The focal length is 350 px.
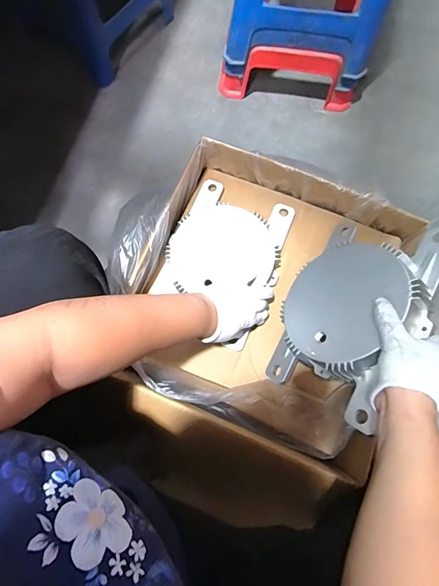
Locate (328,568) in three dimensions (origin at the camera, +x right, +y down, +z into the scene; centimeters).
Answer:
(10.8, 27.7, 39.0)

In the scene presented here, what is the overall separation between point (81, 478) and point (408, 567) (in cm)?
24.7

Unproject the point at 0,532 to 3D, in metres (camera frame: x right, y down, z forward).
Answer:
(-0.132, 0.142, 0.211)

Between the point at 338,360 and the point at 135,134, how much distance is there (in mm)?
736

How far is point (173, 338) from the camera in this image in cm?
40.4

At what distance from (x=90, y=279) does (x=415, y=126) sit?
0.90 m

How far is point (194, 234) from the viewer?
58.0 cm

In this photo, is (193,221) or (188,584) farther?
(193,221)

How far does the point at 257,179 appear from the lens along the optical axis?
61.4 cm

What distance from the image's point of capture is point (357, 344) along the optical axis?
1.427 feet

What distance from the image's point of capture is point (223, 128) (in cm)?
87.9

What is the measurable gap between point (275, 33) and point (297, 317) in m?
0.63

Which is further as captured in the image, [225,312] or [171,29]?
[171,29]

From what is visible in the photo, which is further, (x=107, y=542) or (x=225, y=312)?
(x=225, y=312)

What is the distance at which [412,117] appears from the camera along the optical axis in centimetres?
88.9

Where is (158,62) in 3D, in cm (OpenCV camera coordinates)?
(-17.0, -63.7, 89.7)

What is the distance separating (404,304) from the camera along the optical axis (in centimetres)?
41.5

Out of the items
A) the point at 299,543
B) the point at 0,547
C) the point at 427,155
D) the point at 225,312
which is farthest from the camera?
the point at 427,155

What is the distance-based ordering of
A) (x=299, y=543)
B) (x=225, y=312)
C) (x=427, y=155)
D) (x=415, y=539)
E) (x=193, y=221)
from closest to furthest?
1. (x=415, y=539)
2. (x=299, y=543)
3. (x=225, y=312)
4. (x=193, y=221)
5. (x=427, y=155)

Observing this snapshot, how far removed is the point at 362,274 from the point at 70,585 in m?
0.42

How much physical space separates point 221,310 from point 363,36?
25.67 inches

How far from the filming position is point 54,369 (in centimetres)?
29.3

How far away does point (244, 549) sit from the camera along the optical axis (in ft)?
1.46
